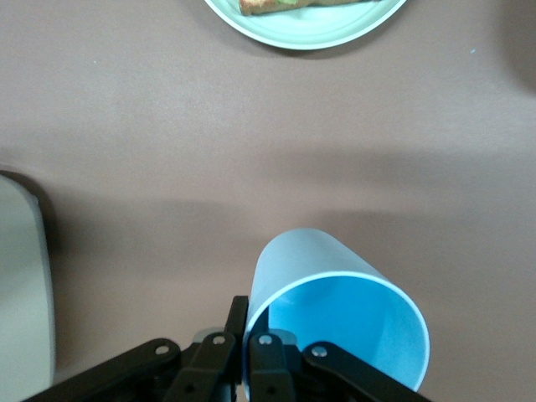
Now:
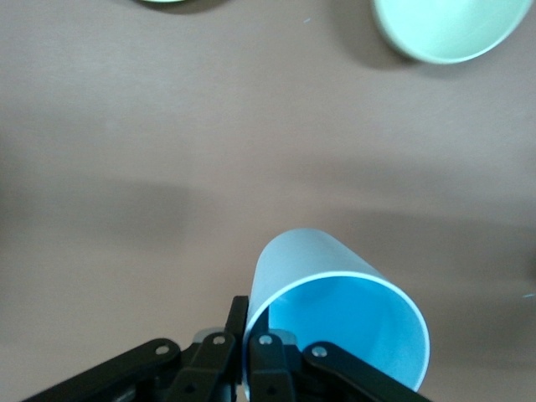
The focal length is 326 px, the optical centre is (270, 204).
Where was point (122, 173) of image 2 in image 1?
[254, 239]
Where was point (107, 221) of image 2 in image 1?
[236, 292]
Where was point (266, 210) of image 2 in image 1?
[418, 270]
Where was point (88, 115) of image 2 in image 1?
[217, 178]
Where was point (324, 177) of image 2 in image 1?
[488, 228]
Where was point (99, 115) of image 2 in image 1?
[229, 178]
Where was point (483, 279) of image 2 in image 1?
out of view
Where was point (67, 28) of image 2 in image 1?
[196, 86]
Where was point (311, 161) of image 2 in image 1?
[473, 211]
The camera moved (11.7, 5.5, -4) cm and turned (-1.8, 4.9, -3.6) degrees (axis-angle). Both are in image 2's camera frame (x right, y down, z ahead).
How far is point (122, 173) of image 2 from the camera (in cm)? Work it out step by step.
In image 1: (254, 239)
Lens distortion: small
Corrected for the turn = (254, 239) rotated by (1.8, -4.9, 3.6) degrees = (224, 227)
Shift in x = 224 - 122 = 102 px
Pixels from centre = 224 - 270 = -46 px
Depth = (focal length * move right - pixels from centre * move ahead) / shift = (326 * 11.7 - (-46) * (-4)) / 102 = (3814.2 - 184) / 102 = 3630.2 / 102 = 35.6 cm
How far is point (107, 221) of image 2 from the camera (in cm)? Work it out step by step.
In image 1: (236, 292)
Lens distortion: small
Corrected for the turn = (236, 292) rotated by (1.8, -4.9, 3.6) degrees = (203, 279)
Shift in x = 203 - 107 = 96 px
Pixels from centre = 203 - 270 = -67 px
Depth = (focal length * move right - pixels from centre * move ahead) / shift = (326 * 11.7 - (-67) * (-4)) / 96 = (3814.2 - 268) / 96 = 3546.2 / 96 = 36.9 cm
